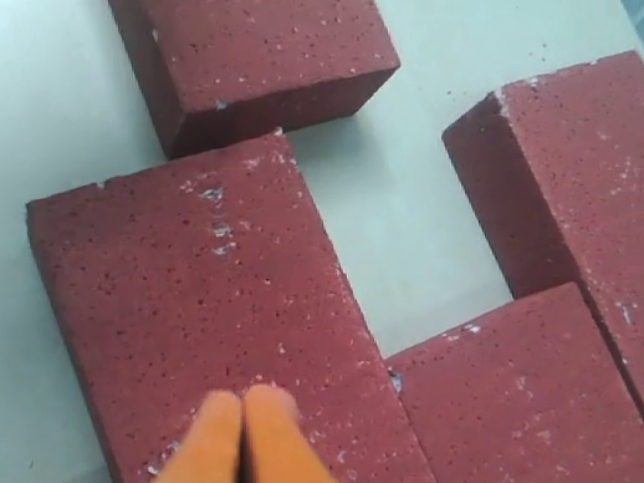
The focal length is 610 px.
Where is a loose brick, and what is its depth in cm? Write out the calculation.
Position in the image: (250, 56)
Opposite edges: (138, 80), (383, 22)
Size in the image = sqrt((383 - 138)^2 + (80 - 22)^2) = 252 px
Physical size ≈ 12.6 cm
Depth = focal length * physical size / size in the image = 610 * 12.6 / 252 = 30.5 cm
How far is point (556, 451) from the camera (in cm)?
28.3
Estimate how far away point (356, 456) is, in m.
0.252
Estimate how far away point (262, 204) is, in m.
0.271
